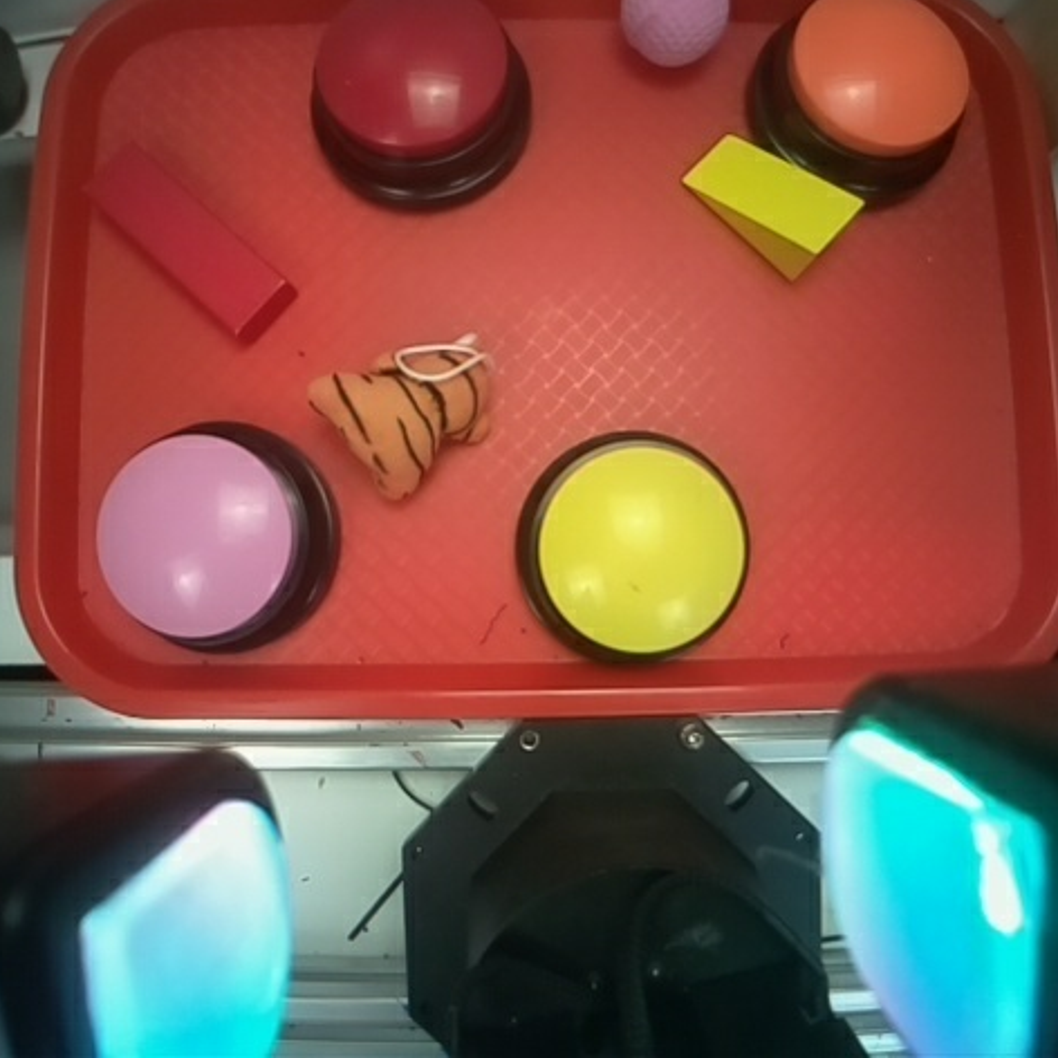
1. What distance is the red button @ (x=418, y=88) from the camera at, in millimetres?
255 mm.
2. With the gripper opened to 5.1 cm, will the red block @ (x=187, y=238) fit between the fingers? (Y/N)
Y.
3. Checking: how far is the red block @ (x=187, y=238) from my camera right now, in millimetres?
272 mm.
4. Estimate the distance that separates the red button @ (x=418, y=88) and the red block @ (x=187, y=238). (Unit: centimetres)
10.3 cm.
